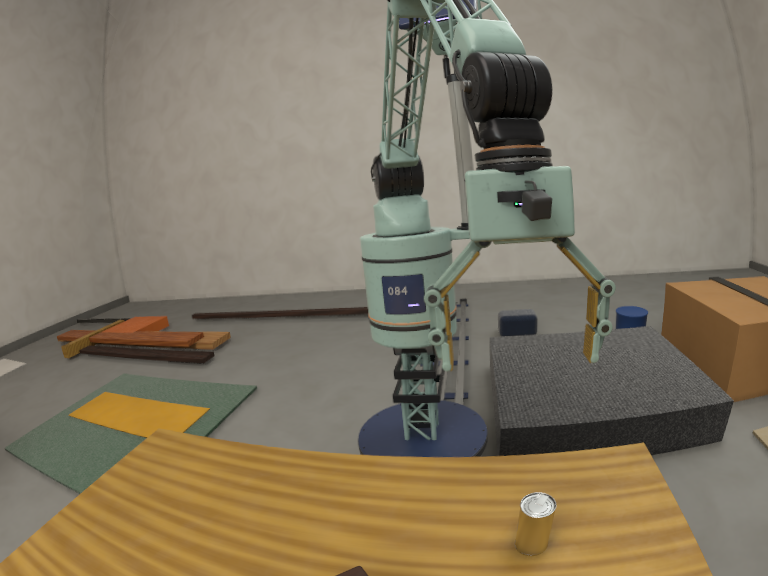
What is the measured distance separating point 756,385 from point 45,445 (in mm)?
4148

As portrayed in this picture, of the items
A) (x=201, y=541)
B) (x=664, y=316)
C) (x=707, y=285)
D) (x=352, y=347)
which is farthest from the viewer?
(x=352, y=347)

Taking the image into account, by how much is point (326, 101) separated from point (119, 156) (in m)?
3.855

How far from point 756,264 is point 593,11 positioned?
397.0cm

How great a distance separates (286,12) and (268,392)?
4.821 meters

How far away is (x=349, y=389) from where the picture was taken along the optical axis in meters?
2.366

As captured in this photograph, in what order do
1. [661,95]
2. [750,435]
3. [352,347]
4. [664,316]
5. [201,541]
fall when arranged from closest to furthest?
[201,541] < [750,435] < [664,316] < [352,347] < [661,95]

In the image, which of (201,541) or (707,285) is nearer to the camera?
(201,541)

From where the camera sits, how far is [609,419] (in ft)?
4.343

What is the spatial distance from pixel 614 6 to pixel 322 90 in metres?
3.968

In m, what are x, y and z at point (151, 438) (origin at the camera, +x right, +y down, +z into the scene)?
(-0.669, 0.433, 0.934)

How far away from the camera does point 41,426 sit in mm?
1851

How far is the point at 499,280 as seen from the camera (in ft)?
15.209

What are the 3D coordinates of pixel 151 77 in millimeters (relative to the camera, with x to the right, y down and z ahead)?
(-3728, -3375, 4886)

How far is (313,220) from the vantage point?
4929 millimetres

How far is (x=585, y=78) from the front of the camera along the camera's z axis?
149.68 inches

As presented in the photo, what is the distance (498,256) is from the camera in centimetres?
456.8

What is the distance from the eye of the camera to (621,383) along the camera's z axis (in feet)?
5.123

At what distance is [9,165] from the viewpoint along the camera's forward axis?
11.522 ft

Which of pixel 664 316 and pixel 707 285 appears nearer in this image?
pixel 707 285

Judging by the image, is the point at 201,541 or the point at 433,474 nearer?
the point at 201,541

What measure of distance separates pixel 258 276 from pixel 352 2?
12.931 ft

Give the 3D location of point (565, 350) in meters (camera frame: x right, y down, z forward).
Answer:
(1.015, 0.350, 2.015)
